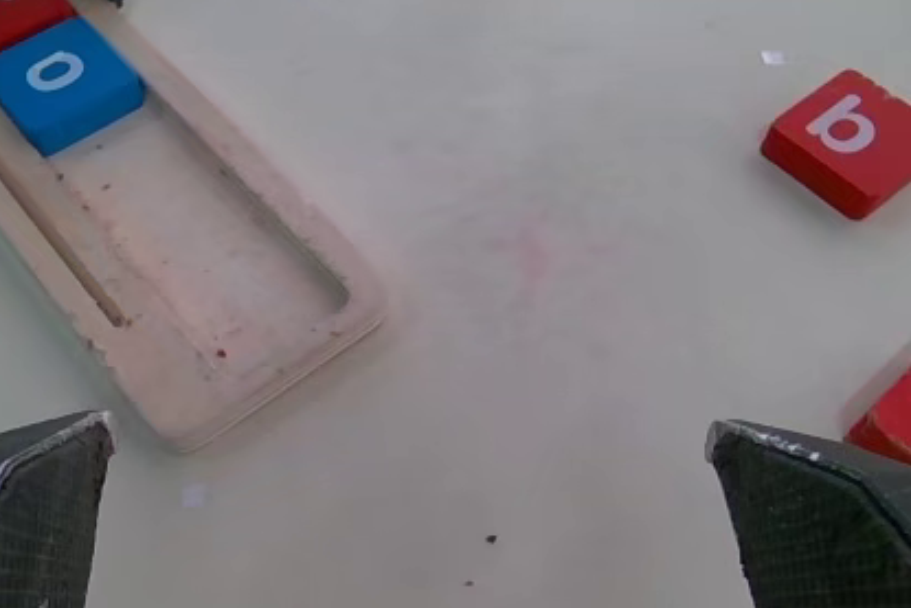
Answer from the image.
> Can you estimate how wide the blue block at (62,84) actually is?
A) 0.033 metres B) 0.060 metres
A
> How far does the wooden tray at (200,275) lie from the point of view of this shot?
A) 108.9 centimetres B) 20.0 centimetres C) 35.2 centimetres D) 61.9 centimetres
B
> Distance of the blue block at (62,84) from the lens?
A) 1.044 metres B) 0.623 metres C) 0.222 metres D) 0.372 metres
C
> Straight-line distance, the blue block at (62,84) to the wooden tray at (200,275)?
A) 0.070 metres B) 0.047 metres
A
